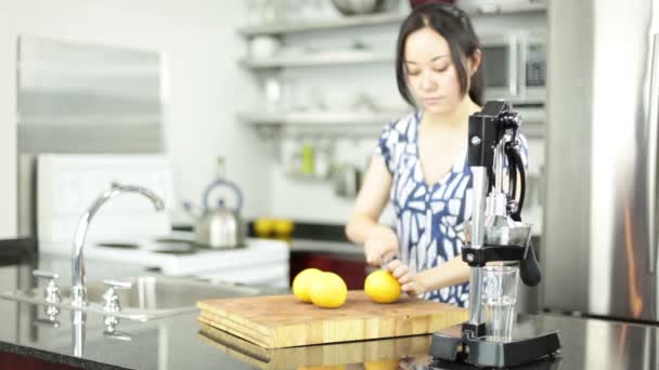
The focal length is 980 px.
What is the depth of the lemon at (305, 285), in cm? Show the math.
Endpoints: (314, 268), (301, 302)
True size ≈ 7.5 cm
Size in the image = sqrt((314 - 301)^2 + (302 - 268)^2) = 36 px
Depth = focal length * true size / size in the image = 980 * 7.5 / 36 = 204.2 cm
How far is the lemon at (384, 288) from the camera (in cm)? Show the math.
Endpoints: (363, 286), (400, 286)
True size ≈ 7.6 cm
Size in the image = 400 - 363 = 37 px
Depth = focal length * true size / size in the image = 980 * 7.6 / 37 = 201.3 cm
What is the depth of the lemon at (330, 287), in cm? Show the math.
Endpoints: (308, 289), (347, 289)
True size ≈ 7.8 cm
Size in the image = 347 - 308 = 39 px
Depth = focal length * true size / size in the image = 980 * 7.8 / 39 = 196.0 cm
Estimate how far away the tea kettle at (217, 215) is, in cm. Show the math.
Endpoints: (216, 159), (245, 244)
True size ≈ 36.7 cm
Size in the image = sqrt((245 - 216)^2 + (244 - 159)^2) = 90 px
Depth = focal length * true size / size in the image = 980 * 36.7 / 90 = 399.6 cm
